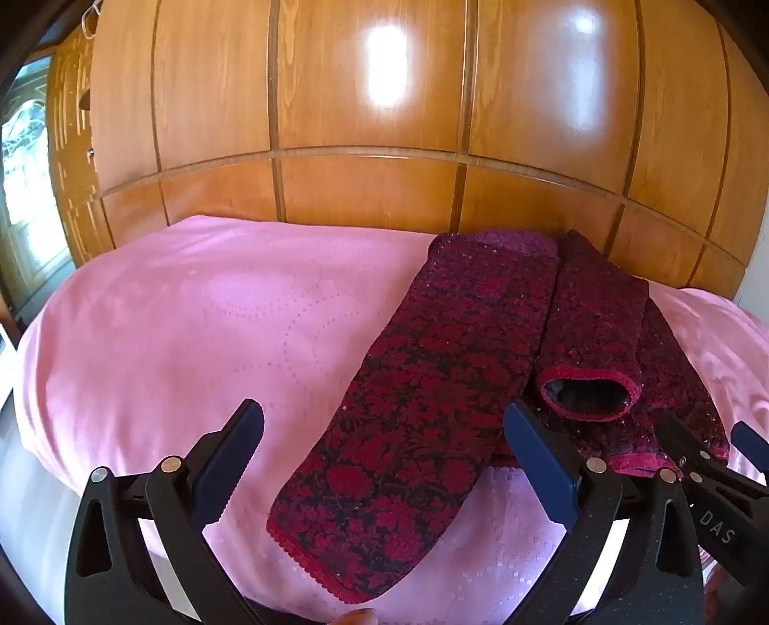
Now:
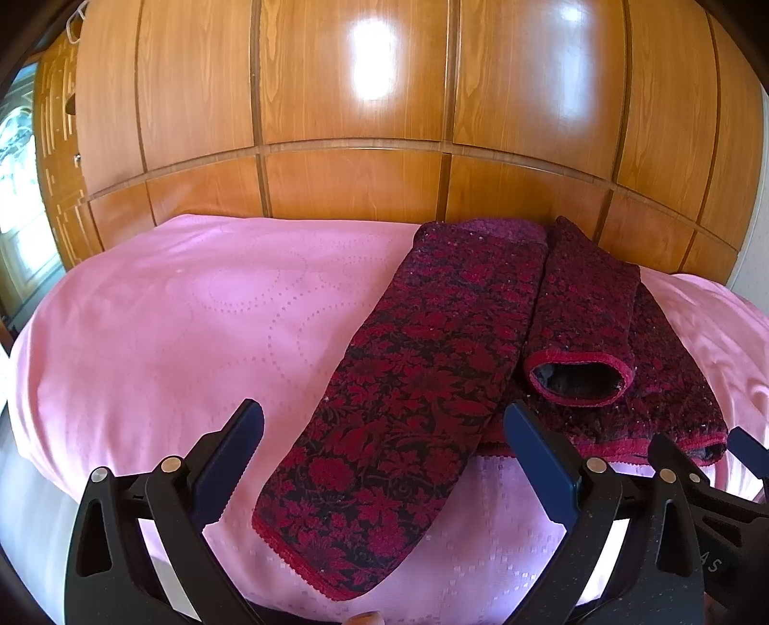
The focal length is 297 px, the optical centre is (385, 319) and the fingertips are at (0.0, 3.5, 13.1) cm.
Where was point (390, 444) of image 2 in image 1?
[407, 454]
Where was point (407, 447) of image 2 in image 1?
[424, 457]
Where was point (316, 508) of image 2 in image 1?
[333, 514]
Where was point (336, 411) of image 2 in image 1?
[353, 420]
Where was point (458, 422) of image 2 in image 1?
[473, 434]
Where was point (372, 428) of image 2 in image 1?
[390, 438]
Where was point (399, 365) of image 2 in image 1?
[417, 377]
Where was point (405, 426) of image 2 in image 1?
[422, 437]
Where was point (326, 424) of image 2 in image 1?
[344, 432]
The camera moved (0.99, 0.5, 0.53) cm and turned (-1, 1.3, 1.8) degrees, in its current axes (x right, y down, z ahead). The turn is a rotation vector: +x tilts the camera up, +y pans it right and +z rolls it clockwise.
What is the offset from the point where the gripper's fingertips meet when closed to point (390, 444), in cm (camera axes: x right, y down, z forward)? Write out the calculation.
In image 1: (407, 454)
Lens distortion: too large to triangulate
Depth by eye ≈ 17.8 cm
Right of the camera ≈ 0.3 cm
Down from the camera ≈ 8.0 cm
Offset = (right, down, depth) - fingertips = (0.3, 8.0, 17.8) - (0.0, 3.5, 13.1) = (0.3, 4.5, 4.7) cm
Is that point where the fingertips would close? no
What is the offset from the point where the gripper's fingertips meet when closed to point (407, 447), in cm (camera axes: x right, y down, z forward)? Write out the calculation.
In image 1: (424, 457)
Lens distortion: too large to triangulate
Depth by eye ≈ 17.5 cm
Right of the camera ≈ 1.4 cm
Down from the camera ≈ 8.1 cm
Offset = (right, down, depth) - fingertips = (1.4, 8.1, 17.5) - (0.0, 3.5, 13.1) = (1.4, 4.6, 4.4) cm
Is that point where the fingertips would close? no
